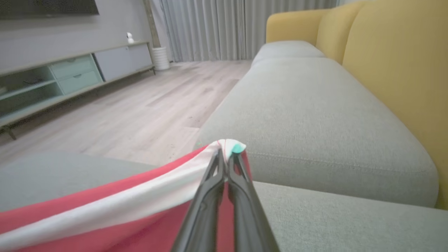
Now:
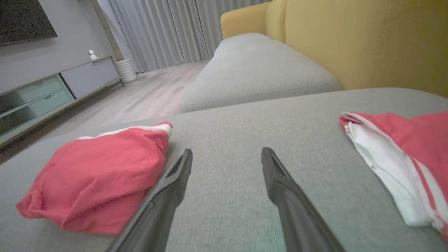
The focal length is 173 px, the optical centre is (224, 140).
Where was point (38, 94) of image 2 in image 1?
[68, 72]
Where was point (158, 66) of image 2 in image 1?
[193, 59]
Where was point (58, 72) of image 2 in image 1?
[92, 52]
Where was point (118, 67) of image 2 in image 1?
[152, 54]
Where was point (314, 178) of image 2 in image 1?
out of view
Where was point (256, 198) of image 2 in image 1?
out of view
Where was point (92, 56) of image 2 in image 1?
[129, 40]
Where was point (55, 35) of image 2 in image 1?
[97, 13]
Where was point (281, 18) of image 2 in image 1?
[343, 34]
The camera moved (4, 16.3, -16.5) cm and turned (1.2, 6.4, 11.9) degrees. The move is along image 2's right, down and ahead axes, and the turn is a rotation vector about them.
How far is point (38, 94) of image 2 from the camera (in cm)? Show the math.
Match in image 1: (68, 72)
Lens distortion: too large to triangulate
Depth ≈ 160.4 cm
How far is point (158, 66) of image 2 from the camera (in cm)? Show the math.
Match in image 1: (193, 59)
Lens distortion: small
Corrected for the turn = (193, 59) rotated by (-1.2, -6.4, -11.9) degrees = (157, 71)
Disparity in y = 71 - 66 = 5 px, too small to triangulate
Depth ≈ 362.5 cm
